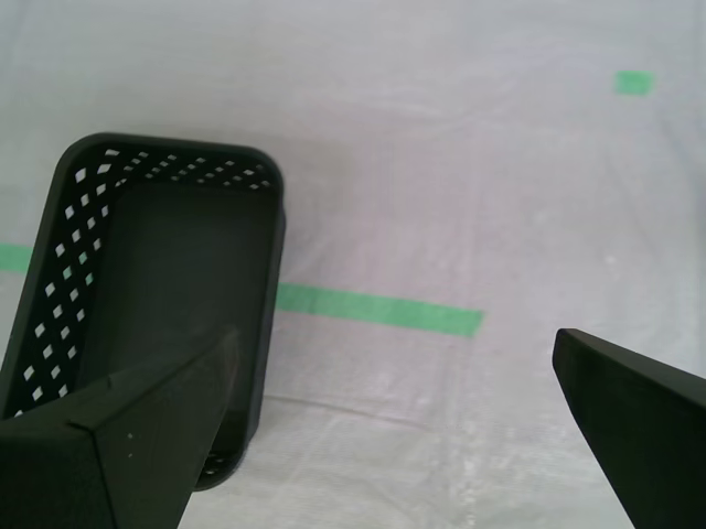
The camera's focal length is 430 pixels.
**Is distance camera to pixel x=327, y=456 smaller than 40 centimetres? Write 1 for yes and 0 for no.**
1

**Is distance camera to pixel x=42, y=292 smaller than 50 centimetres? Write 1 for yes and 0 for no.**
1

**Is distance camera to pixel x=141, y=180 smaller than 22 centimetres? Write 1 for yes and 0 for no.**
0

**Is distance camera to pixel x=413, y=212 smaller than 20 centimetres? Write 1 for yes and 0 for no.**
0

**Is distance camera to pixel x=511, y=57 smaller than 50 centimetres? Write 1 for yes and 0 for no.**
1

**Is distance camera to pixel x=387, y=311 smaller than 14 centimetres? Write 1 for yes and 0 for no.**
0

